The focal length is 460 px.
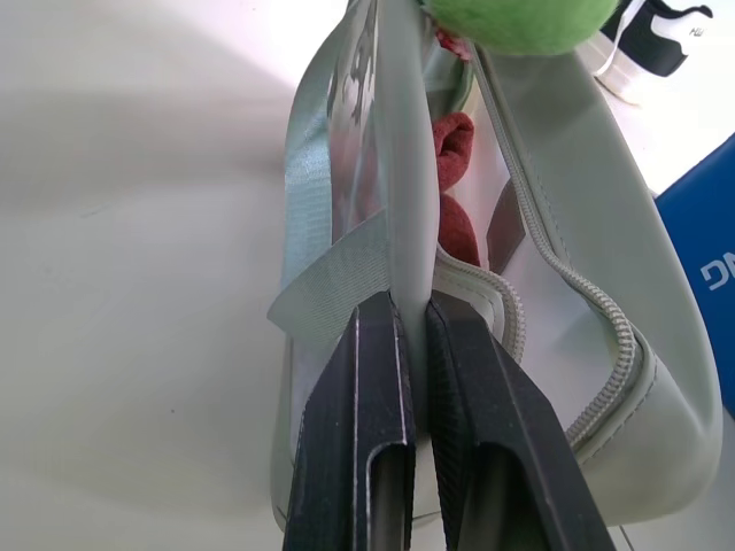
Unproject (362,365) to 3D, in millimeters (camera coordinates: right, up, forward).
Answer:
(0, -13, 67)

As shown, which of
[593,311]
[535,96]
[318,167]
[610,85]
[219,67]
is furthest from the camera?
[610,85]

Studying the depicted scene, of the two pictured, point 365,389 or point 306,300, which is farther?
point 306,300

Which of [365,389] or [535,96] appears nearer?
[365,389]

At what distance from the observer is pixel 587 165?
0.12m

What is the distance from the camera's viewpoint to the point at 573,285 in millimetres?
104

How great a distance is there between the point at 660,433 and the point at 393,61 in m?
0.10

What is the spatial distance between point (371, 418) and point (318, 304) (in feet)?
0.26

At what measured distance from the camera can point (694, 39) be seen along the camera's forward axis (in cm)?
53.4

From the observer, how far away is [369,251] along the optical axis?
10.6 cm

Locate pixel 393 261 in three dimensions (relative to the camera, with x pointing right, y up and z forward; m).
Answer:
(0.006, 0.003, 0.091)

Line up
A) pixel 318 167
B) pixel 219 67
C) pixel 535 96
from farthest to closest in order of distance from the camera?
1. pixel 219 67
2. pixel 318 167
3. pixel 535 96

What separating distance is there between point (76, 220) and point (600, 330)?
0.23m

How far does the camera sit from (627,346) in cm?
8.6

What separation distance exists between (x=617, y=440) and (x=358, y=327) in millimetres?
52

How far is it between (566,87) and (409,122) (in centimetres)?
6.4

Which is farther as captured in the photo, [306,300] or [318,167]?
[318,167]

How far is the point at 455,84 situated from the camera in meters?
0.17

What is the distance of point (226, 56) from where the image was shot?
33.2cm

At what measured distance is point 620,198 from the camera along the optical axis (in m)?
0.12

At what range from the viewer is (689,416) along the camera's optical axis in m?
0.08

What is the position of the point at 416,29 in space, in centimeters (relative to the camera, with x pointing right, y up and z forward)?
(1.3, 6.1, 11.1)
